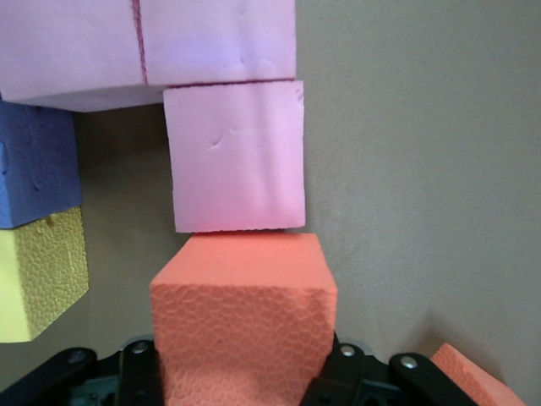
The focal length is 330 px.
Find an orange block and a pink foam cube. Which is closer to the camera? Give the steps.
Orange block: pixel (245, 300), depth ≈ 10.5 cm
Pink foam cube: pixel (235, 134), depth ≈ 13.8 cm
Compare the depths: 10.5 < 13.8
Answer: orange block
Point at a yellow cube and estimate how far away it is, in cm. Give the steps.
Position in the image: (44, 271)
Edges: (43, 217), (43, 330)
Span in the image = 330 - 217 = 113 px
Actual span ≈ 6.0 cm
Depth = focal length · actual span / span in the image = 330 · 6.0 / 113 = 17.5 cm
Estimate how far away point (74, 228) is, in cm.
20.0
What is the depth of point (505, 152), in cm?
19.9
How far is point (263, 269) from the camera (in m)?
0.119
